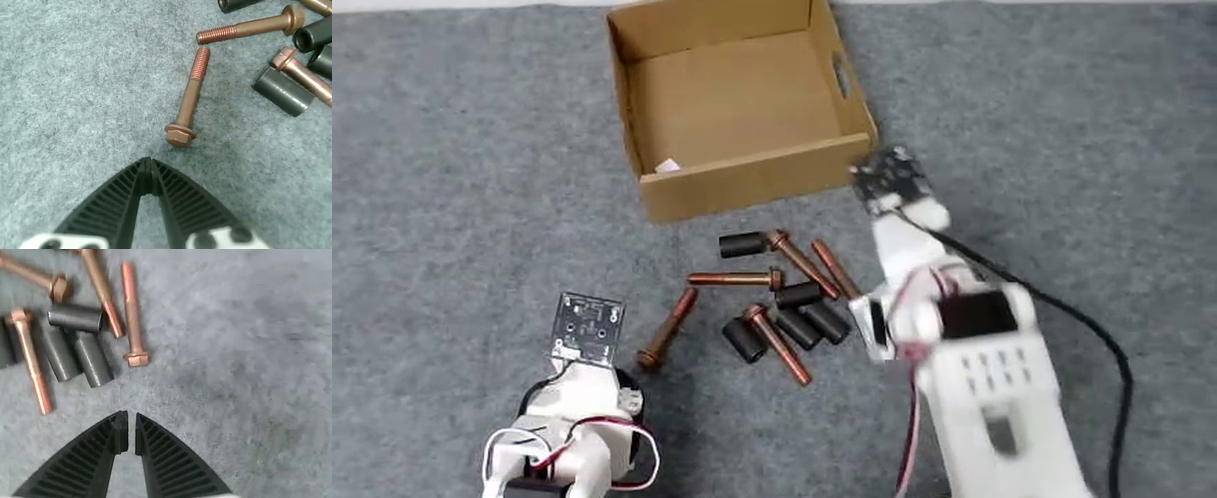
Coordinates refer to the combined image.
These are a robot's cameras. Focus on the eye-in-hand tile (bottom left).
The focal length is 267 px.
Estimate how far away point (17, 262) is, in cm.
18.5
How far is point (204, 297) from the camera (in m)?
0.205
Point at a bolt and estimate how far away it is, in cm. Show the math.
Pixel: (131, 313)
Edges: (133, 267), (136, 366)
Apparent span = √((136 - 133)² + (366 - 267)²) = 99 px
True span ≈ 7.6 cm
Distance from the camera = focal length · true span / apparent span = 267 · 7.6 / 99 = 20.5 cm
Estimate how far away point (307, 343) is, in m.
0.214
